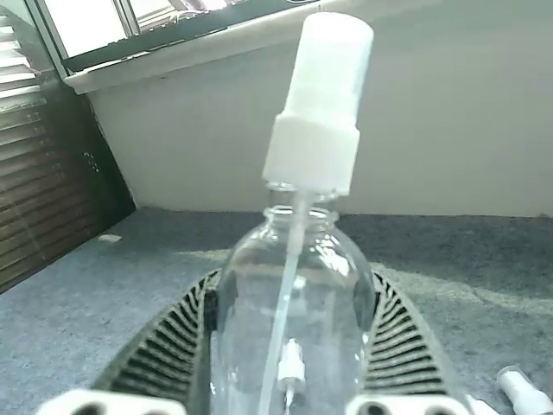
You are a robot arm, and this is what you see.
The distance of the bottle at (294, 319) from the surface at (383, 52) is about forty centimetres.
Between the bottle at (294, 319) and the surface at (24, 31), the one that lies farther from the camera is the surface at (24, 31).
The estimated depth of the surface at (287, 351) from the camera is ten centimetres.
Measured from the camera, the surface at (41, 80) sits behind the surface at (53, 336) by twenty-four centimetres.
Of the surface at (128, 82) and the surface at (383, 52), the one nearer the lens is the surface at (383, 52).
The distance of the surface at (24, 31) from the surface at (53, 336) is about forty-nine centimetres.
